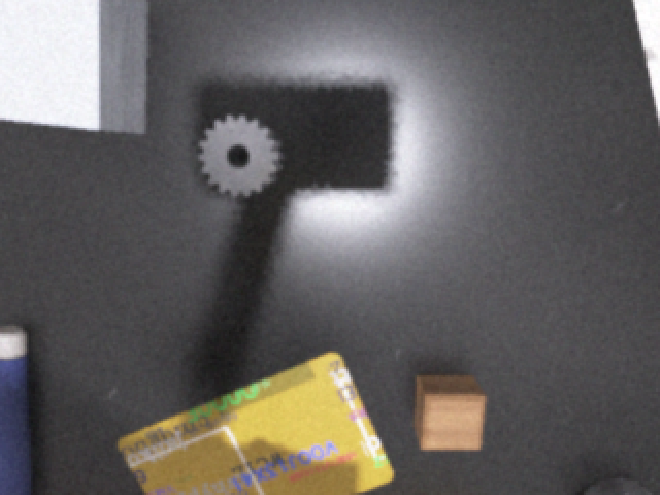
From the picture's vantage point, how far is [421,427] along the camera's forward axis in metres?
0.18

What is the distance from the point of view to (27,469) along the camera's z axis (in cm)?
18.8

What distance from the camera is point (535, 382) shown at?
0.623 feet

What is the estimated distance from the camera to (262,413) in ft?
0.62

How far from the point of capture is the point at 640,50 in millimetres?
173

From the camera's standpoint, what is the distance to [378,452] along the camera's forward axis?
0.19 m

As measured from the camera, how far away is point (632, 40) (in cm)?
17.3

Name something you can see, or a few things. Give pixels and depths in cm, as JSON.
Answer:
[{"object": "block", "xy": [448, 413], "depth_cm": 17.1}, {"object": "card", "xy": [262, 450], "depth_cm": 19.2}, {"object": "gear", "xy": [258, 155], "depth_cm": 15.6}, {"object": "pen", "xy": [11, 427], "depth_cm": 18.1}]

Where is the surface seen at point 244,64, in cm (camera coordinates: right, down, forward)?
(-2.6, -5.3, 17.3)

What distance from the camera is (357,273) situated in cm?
18.3
